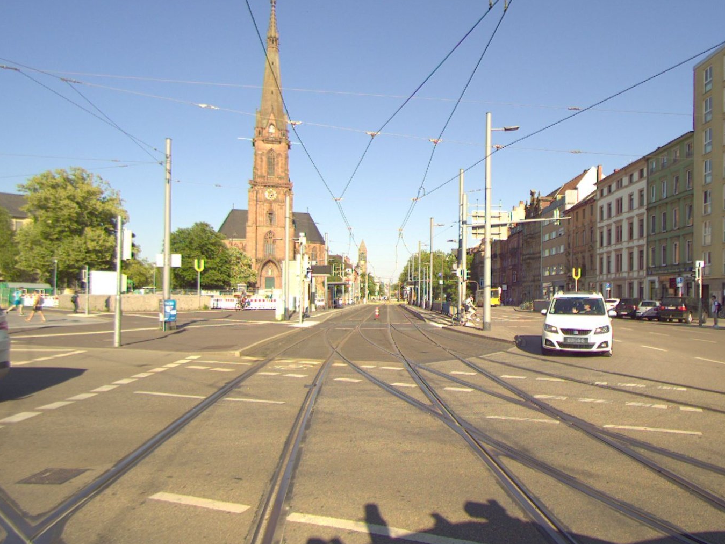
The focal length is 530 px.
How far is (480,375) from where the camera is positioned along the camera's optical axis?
9913 millimetres

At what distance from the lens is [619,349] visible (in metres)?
13.9

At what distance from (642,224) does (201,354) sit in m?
56.3

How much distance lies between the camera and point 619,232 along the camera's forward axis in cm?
6214

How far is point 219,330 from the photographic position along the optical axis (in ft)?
71.2

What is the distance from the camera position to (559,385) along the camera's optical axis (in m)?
8.55

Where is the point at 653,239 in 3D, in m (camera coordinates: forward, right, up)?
(54.25, 31.52, 3.43)

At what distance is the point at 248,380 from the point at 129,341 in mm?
9207

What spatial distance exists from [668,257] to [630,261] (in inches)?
328

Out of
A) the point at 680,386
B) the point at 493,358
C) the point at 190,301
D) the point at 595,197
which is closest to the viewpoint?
the point at 680,386

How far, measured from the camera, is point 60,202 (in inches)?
3332

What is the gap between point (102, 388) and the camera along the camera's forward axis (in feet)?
29.7

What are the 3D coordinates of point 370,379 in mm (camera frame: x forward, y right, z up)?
(9436, 159, -1848)

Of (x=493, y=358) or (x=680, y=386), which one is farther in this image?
(x=493, y=358)

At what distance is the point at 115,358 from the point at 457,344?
29.8ft

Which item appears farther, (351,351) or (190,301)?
(190,301)

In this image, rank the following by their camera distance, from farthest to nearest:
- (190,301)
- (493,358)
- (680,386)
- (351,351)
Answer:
(190,301)
(351,351)
(493,358)
(680,386)

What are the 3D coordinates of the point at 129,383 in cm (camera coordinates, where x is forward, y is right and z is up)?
(943, -391, -183)

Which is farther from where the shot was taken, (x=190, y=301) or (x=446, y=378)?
(x=190, y=301)

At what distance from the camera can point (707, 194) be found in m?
44.5

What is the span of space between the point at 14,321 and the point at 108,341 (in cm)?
1031

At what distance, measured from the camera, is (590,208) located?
234ft

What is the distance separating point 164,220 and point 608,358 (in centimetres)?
1838
